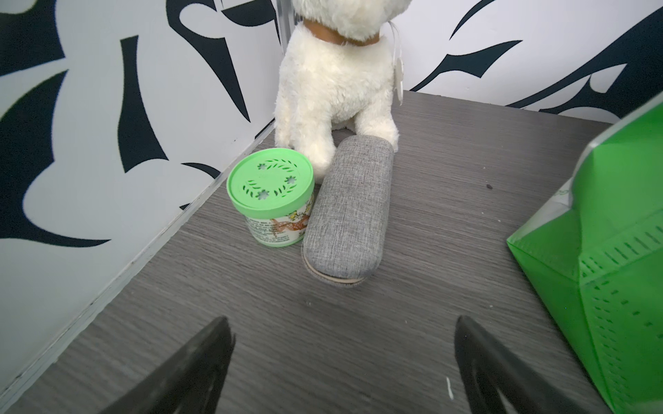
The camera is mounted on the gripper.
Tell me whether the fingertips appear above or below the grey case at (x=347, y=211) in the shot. below
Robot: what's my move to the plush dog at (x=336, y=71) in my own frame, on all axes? 0.0 inches left, 3.5 inches up and 6.3 inches forward
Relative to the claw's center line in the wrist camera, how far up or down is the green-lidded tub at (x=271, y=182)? 0.8 inches up
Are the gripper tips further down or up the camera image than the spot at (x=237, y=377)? up
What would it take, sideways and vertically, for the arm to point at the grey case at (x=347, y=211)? 0.3 inches right and 0.2 inches up
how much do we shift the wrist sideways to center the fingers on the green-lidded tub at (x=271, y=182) 1.9 inches left
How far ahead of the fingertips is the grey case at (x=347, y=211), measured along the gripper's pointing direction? 3.3 inches
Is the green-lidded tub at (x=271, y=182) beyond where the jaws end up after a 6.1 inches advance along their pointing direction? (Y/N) N
